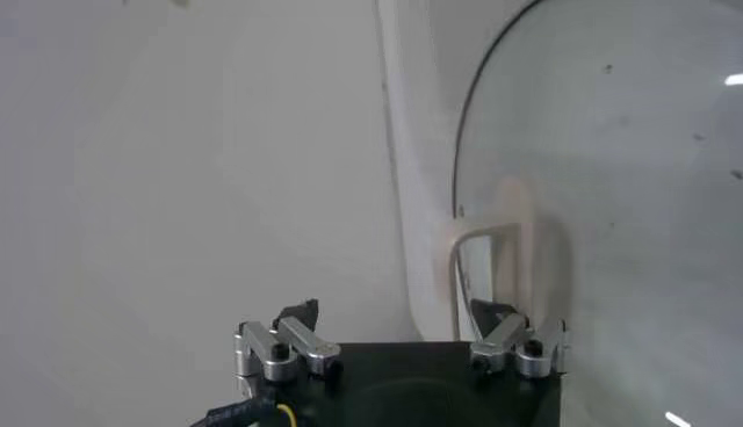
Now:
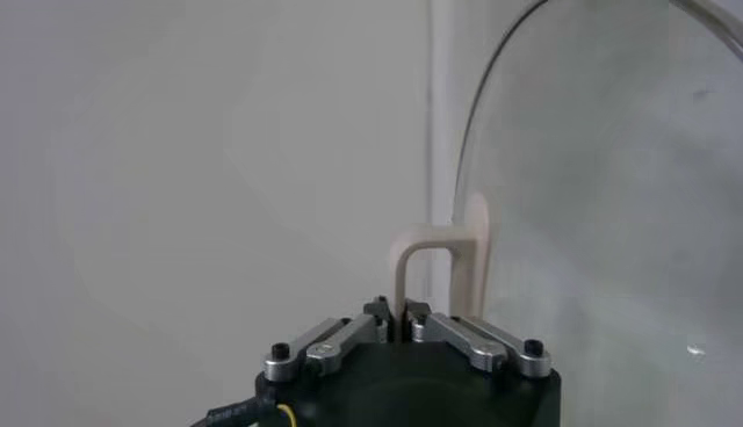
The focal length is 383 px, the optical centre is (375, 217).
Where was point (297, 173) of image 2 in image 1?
[261, 177]
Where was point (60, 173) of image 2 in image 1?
[13, 201]
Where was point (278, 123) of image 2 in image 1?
[235, 129]
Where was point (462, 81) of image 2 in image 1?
[412, 70]
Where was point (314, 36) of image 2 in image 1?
[262, 37]
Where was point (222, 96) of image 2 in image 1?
[175, 107]
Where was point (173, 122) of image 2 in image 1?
[127, 138]
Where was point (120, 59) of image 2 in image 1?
[62, 78]
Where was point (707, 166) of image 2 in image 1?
[619, 136]
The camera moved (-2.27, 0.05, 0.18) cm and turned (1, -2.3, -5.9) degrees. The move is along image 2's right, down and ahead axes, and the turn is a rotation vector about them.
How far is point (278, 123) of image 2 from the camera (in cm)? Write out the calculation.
In image 1: (235, 129)
Lens distortion: small
With the camera's turn undone = (235, 129) rotated by (-1, 2.3, 5.9) degrees = (262, 124)
Shift in x = 262 - 278 = -16 px
Pixels from centre = 262 - 375 = -113 px
Depth = (focal length × move right - pixels from centre × move ahead) / shift = (383 × (-2.27) - (-113) × 0.18) / (-16) = (-869.41 - (-20.34)) / (-16) = -849.07 / (-16) = 53.1 cm
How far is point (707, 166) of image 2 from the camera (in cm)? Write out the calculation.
In image 1: (619, 136)
Lens distortion: small
With the camera's turn undone = (619, 136) rotated by (-1, 2.3, 5.9) degrees = (647, 168)
Shift in x = 647 - 707 = -60 px
Pixels from centre = 647 - 375 = 272 px
Depth = (focal length × move right - pixels from centre × move ahead) / shift = (383 × (-2.27) - 272 × 0.18) / (-60) = (-869.41 - 48.96) / (-60) = -918.37 / (-60) = 15.3 cm
